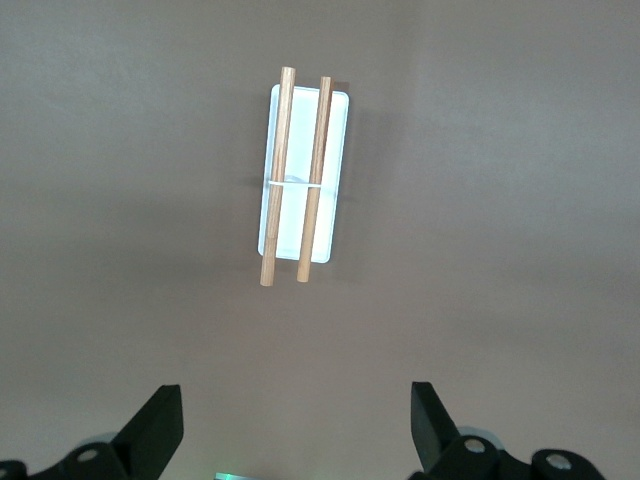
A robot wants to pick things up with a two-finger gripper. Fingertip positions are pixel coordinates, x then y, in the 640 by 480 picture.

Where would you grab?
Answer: [[266, 158], [325, 211]]

